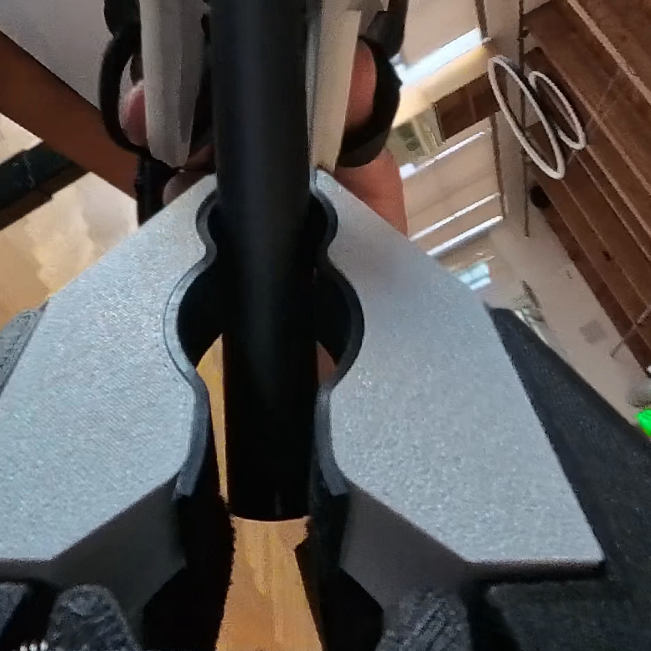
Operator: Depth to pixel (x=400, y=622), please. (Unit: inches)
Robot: It's about 2.5 in away.
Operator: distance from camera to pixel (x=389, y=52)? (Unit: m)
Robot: The depth is 0.200 m.
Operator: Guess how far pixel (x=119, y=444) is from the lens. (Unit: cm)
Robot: It's about 7.6 cm away.
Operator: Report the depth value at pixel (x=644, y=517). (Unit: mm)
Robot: Somewhere near 73 mm.
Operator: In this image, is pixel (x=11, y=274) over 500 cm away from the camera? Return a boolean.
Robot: False
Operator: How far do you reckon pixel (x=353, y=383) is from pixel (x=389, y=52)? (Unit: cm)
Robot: Close to 14.8 cm.
